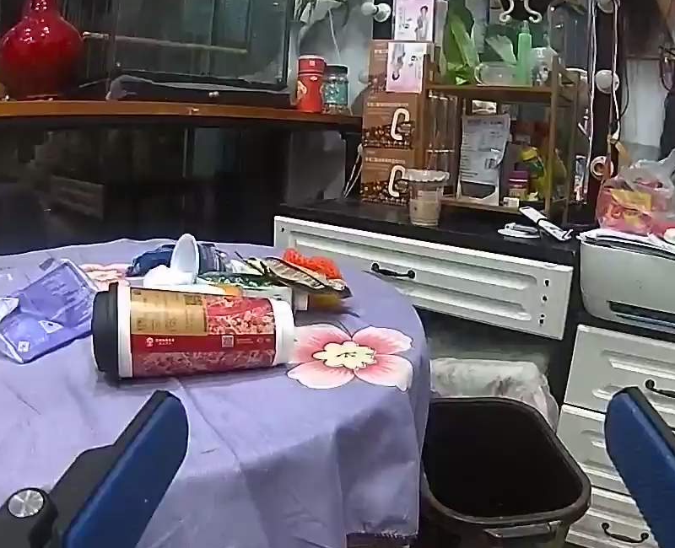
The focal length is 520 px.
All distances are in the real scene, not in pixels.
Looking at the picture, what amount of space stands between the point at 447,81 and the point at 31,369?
44.08 inches

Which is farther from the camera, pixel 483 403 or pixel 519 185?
pixel 519 185

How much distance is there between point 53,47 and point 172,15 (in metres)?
0.439

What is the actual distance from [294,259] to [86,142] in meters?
1.813

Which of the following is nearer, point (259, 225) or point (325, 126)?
point (325, 126)

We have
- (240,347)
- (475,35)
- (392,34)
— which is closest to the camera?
(240,347)

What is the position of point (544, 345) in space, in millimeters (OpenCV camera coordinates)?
(429, 153, 1020)

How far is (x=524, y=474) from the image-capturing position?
2.401 feet

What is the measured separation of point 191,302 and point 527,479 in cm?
57.4

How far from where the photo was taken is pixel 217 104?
128.3cm

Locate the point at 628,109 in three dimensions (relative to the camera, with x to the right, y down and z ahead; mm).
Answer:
(728, -415, 1117)

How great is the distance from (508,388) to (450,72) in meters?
0.768

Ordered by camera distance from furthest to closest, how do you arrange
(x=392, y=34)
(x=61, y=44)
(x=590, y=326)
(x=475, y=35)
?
(x=392, y=34) → (x=475, y=35) → (x=61, y=44) → (x=590, y=326)

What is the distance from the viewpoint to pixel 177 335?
0.433 meters

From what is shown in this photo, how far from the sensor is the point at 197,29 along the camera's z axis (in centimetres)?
147.4

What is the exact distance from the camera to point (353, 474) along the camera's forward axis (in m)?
0.411

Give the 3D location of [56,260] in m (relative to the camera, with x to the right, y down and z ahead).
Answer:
(-0.495, -0.016, 0.815)

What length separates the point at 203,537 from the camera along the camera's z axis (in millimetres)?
319

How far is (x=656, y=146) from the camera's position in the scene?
109.4 centimetres

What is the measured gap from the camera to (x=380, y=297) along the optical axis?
729 mm

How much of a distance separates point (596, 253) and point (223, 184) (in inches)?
61.01

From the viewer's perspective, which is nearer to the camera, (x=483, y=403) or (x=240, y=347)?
(x=240, y=347)

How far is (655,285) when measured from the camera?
2.581ft
